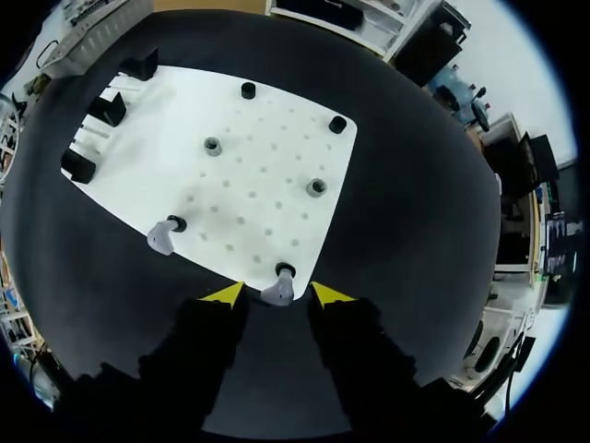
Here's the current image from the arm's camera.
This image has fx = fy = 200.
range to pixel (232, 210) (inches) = 5.2
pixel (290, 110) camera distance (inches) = 5.8
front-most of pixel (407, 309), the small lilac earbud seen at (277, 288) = small lilac earbud seen at (277, 288)
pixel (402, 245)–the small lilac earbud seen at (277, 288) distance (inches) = 4.9
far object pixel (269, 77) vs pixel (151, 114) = pixel (269, 77)
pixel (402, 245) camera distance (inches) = 6.1
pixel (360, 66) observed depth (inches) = 7.1
